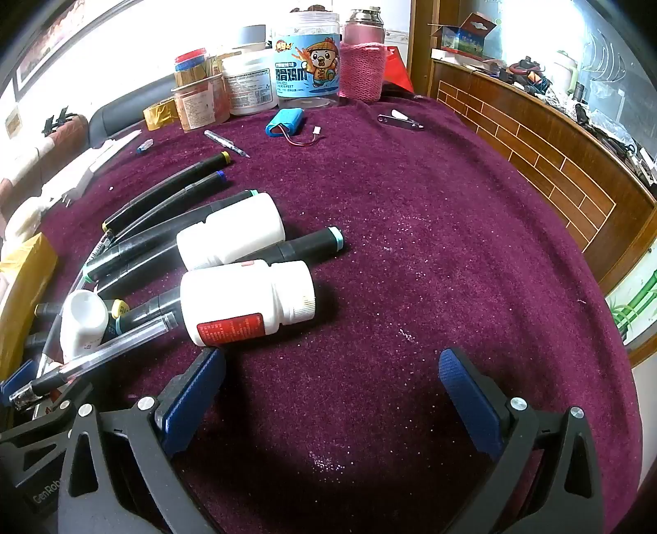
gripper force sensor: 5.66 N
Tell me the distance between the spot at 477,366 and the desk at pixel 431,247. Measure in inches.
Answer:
3 inches
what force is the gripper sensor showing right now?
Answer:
5.66 N
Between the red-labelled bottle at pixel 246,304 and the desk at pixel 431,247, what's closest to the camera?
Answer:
the red-labelled bottle
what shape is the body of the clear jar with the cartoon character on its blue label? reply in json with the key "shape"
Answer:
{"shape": "cylindrical"}
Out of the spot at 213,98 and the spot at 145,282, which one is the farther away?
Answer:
the spot at 213,98
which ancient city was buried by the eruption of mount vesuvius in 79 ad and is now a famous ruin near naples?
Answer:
pompeii was buried by that eruption.
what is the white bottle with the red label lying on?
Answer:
it's lying on a dark purple cloth.
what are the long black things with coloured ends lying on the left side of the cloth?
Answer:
markers or pens
